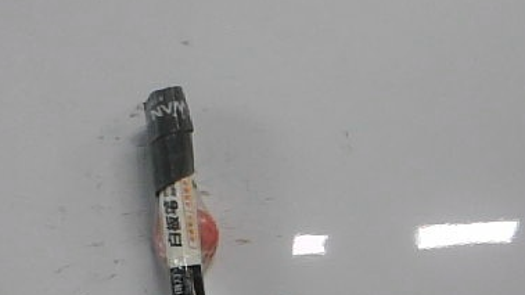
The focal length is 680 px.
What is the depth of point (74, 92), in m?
0.333
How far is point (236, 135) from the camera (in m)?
0.334
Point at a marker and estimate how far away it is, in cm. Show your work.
Location: (169, 126)
Opposite edges: (160, 234), (199, 230)
Apparent size = √((199 - 160)² + (234 - 230)²) = 39 px
Actual size ≈ 1.8 cm
Distance from the camera = focal length · actual size / apparent size = 680 · 1.8 / 39 = 31.4 cm
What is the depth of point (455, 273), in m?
0.328
